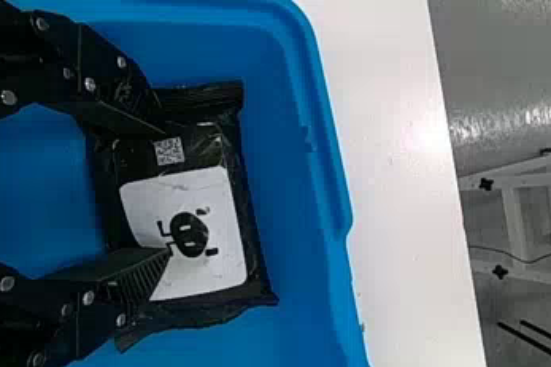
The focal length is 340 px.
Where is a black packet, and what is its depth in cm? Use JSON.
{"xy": [173, 196], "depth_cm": 20.0}
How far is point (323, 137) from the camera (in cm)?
17.2
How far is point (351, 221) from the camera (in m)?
0.175
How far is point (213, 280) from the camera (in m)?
0.207
